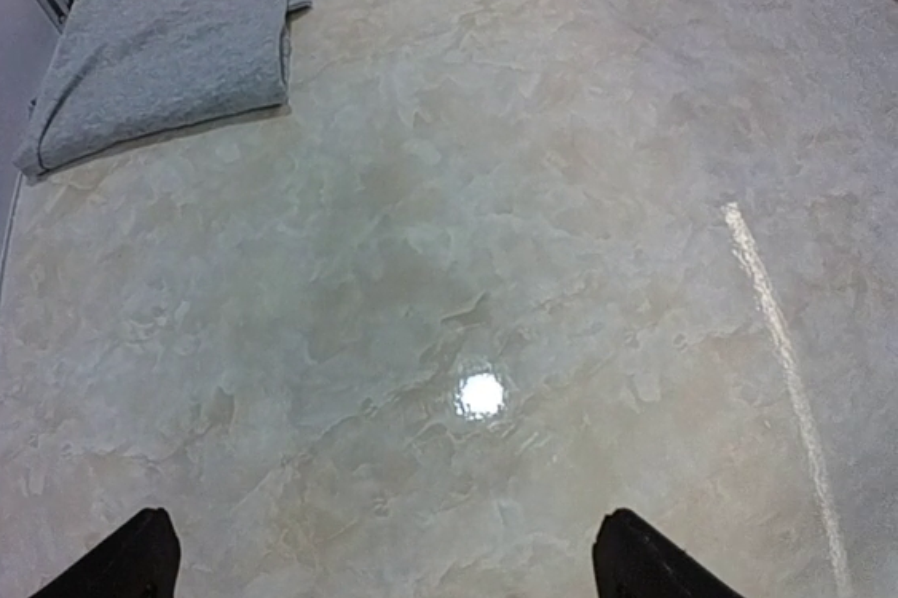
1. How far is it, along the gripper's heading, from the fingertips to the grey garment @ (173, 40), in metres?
0.343 m
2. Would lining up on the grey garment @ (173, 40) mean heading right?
No
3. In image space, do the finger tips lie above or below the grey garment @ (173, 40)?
Below
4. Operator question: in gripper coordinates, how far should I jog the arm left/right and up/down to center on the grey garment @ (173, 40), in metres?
0.162 m left, then 0.089 m up
